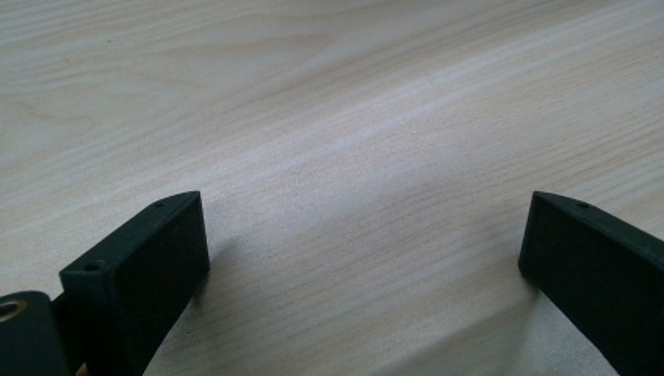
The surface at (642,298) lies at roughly 0.065 m from the camera.
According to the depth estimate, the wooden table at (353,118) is 0.162 m from the camera.
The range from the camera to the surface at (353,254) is 0.132 m.
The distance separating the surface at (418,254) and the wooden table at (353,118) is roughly 0.070 m.
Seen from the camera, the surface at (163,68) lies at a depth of 0.176 m.
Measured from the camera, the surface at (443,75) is 0.174 m away.
